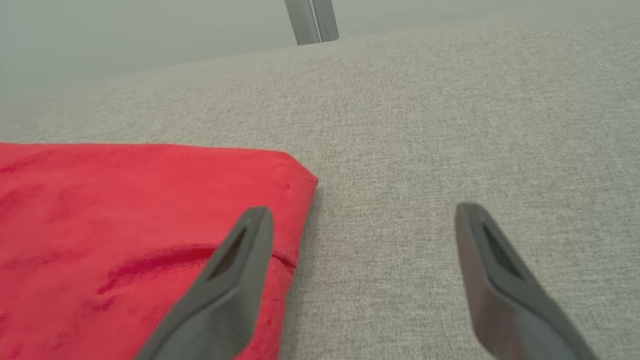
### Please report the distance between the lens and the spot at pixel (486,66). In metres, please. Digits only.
0.320

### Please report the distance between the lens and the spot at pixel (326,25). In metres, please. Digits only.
0.767

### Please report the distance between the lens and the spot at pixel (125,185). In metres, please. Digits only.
0.219

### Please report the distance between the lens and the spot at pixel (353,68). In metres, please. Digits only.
0.362

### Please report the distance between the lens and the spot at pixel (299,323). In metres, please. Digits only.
0.192

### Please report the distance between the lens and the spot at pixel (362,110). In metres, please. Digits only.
0.304

